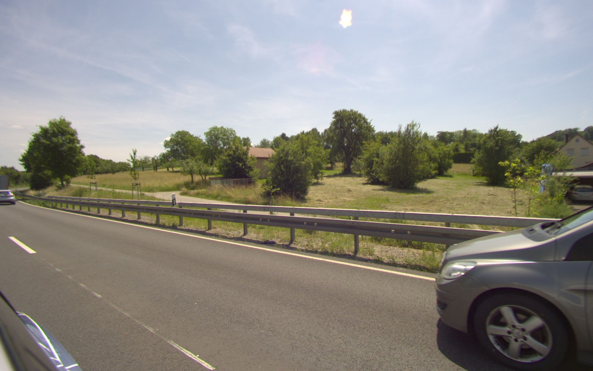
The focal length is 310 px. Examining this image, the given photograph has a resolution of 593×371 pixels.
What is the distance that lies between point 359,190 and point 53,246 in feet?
106

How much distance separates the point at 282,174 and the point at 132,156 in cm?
1316

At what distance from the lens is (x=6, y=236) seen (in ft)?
34.4

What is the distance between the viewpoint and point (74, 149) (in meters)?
45.1

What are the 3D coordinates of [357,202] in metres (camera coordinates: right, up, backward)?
(5.42, -1.46, -27.58)

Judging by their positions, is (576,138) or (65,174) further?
(576,138)

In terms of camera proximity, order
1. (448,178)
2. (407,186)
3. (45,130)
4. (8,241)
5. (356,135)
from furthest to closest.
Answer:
(356,135)
(448,178)
(45,130)
(407,186)
(8,241)

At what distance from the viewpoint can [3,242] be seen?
357 inches

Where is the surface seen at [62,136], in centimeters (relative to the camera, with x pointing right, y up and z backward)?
(-3446, 698, -4528)

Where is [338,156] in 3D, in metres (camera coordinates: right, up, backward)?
(9.53, 6.24, -69.56)

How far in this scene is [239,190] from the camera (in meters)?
30.7

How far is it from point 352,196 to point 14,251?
27.2 m

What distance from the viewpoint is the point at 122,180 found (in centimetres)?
6234

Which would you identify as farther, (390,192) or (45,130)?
(45,130)

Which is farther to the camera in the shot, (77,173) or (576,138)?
(576,138)

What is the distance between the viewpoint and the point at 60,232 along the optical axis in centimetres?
1112

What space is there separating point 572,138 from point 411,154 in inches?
2002

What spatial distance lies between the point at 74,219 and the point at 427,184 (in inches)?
1688

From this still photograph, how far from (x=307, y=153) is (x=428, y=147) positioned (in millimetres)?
15270

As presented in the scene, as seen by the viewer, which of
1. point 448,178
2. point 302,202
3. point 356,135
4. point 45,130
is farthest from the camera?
point 356,135

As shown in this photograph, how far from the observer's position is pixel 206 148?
259 feet

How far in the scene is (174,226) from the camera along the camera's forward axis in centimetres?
1208

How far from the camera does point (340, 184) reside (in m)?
47.4
